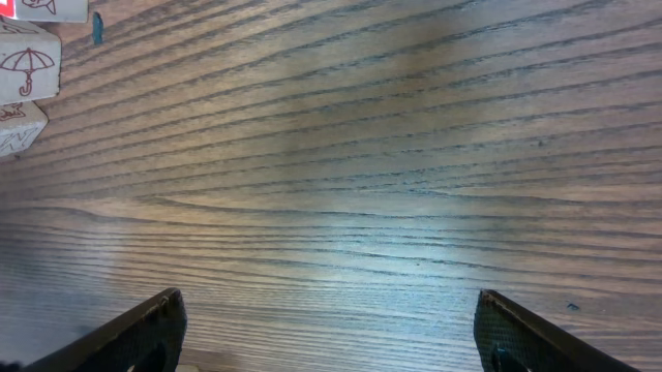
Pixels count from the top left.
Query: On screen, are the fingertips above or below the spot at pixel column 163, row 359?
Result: above
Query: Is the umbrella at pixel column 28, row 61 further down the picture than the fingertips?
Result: no
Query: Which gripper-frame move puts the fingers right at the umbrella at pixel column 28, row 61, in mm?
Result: left: 129; up: 60; forward: 79
